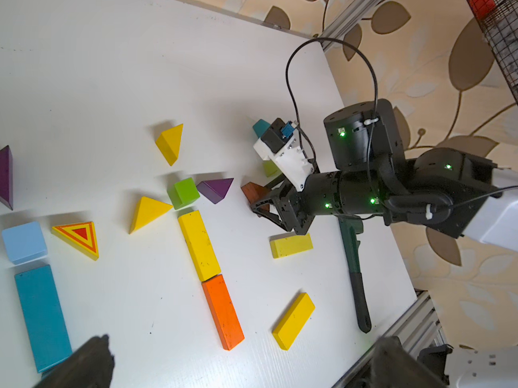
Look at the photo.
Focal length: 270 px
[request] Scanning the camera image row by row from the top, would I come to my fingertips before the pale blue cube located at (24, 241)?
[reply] Nope
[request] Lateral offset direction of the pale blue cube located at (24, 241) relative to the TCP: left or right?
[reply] Left
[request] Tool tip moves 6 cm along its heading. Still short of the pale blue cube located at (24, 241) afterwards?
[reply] Yep
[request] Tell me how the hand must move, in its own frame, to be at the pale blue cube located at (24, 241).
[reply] Left: 20.8 cm, down: 6.1 cm, forward: 15.0 cm
